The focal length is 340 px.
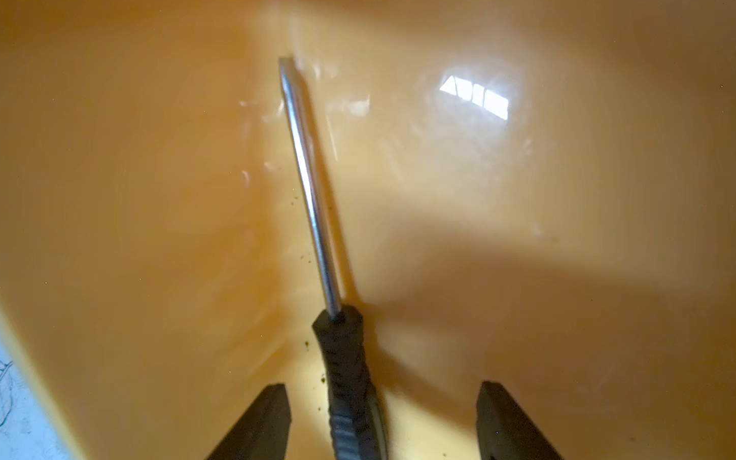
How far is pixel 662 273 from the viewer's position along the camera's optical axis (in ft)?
0.26

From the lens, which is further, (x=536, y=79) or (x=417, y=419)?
(x=417, y=419)

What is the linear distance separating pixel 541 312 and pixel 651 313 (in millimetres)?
25

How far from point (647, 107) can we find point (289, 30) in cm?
8.4

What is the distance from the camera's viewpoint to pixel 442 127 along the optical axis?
3.27 inches

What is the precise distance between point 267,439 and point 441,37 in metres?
0.10

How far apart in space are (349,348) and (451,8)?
9.1 centimetres

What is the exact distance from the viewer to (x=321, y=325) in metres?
0.11

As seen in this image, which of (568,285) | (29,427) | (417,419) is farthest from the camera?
(29,427)

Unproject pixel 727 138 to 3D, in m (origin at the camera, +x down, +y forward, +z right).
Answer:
(-0.017, 0.064, 0.071)

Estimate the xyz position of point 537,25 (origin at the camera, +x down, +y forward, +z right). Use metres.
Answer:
(-0.040, 0.068, 0.035)

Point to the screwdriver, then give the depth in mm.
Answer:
(351,402), 113 mm

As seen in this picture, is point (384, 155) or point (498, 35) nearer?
point (498, 35)

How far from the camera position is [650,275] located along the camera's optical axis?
80mm

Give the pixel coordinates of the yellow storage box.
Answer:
[61, 175]

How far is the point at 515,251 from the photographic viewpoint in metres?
0.09

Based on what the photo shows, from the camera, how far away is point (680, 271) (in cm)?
7.7

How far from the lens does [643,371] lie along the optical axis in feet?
0.29

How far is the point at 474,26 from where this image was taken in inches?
2.81
